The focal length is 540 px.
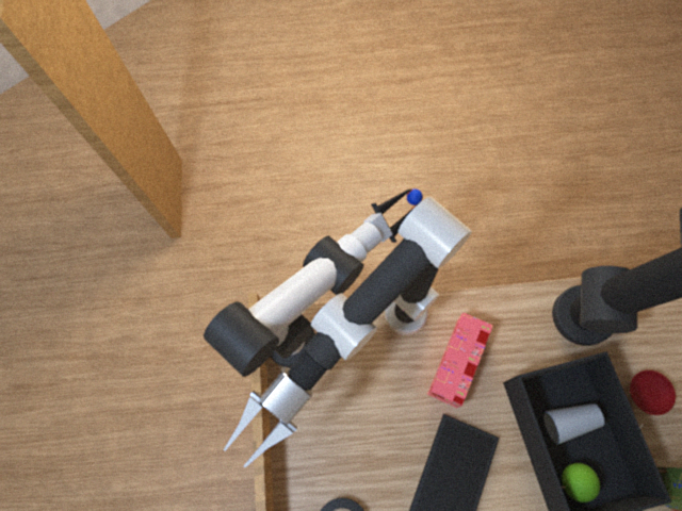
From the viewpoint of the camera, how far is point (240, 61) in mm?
2613

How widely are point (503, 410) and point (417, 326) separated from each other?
10.55 inches

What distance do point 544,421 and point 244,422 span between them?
0.689 m

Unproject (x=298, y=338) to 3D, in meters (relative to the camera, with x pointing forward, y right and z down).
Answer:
(1.083, -0.085, 0.166)

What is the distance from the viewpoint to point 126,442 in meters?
2.017

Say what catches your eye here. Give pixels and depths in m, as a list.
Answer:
- cup (572,422): 1.139 m
- bowl (652,392): 1.218 m
- box (460,360): 1.191 m

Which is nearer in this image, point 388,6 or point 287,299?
point 287,299

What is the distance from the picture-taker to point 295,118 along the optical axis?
2.489 metres

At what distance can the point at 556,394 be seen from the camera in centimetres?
122.4

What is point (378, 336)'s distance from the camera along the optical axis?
4.219 ft

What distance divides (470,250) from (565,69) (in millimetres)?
1042

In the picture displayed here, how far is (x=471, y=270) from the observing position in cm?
220.6

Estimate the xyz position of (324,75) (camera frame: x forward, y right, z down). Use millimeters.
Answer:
(2569, -79, -861)

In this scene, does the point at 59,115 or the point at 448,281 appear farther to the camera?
the point at 59,115

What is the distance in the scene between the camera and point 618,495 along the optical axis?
114.8cm

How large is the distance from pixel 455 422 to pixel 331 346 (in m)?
0.476

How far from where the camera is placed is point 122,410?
2058mm

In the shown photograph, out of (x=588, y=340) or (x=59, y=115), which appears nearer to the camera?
(x=588, y=340)
